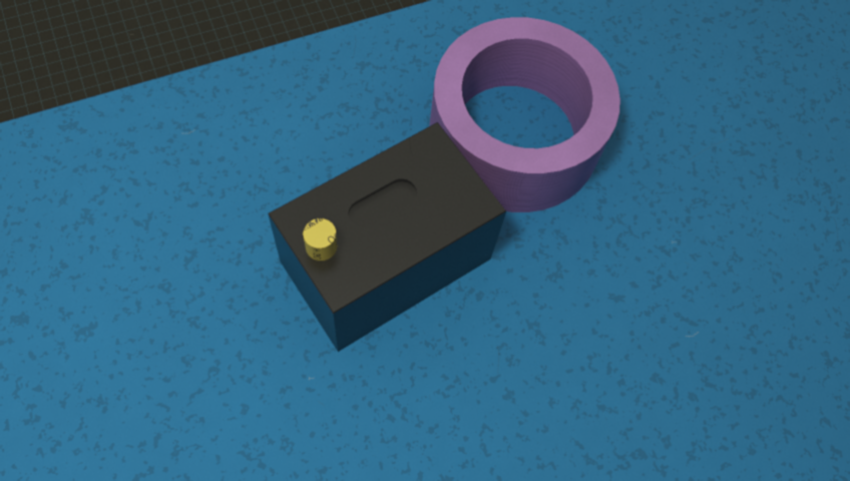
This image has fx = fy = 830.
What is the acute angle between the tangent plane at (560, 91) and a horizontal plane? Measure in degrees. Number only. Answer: 90
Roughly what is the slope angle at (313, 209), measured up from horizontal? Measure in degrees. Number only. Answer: 0
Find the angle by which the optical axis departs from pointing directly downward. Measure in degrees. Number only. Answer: 25
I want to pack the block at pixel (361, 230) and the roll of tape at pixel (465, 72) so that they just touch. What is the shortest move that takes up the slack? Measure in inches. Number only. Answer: 0.3
